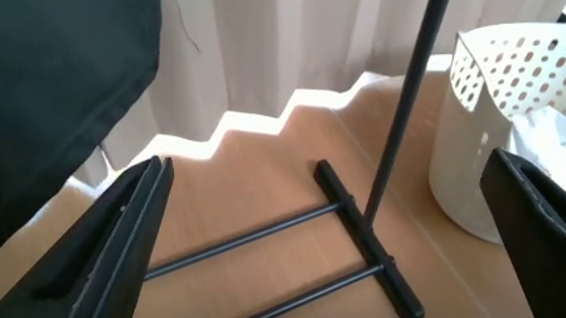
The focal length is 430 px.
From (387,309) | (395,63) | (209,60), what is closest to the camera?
(387,309)

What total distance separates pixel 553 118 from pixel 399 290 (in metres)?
0.40

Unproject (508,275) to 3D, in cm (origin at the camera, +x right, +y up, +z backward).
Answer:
(45.6, -23.5, -84.8)

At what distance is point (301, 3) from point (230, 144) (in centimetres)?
36.8

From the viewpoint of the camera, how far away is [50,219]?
926 millimetres

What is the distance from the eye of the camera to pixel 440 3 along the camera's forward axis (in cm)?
50.0

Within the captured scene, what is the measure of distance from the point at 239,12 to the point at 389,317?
671 mm

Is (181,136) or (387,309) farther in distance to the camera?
(181,136)

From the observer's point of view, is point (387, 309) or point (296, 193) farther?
point (296, 193)

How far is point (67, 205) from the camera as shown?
95.3cm

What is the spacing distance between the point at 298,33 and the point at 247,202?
41.3 centimetres

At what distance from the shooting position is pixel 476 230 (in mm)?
882

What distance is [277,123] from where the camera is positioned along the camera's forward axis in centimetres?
113.4

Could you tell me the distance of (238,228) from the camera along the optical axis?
0.92 m

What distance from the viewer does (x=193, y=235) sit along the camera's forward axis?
906mm

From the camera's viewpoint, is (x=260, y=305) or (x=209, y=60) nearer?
(x=260, y=305)

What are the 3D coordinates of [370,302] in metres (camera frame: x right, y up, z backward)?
(0.166, -0.276, -0.810)

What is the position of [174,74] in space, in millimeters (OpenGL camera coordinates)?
(-220, 171, -902)

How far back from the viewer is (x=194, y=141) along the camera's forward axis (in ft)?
3.56

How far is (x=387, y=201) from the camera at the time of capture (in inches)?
38.36

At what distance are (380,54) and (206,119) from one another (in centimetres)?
49.5

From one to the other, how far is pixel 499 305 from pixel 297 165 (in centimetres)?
52.4

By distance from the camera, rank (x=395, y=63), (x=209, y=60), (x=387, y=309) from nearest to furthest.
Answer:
(x=387, y=309) < (x=209, y=60) < (x=395, y=63)
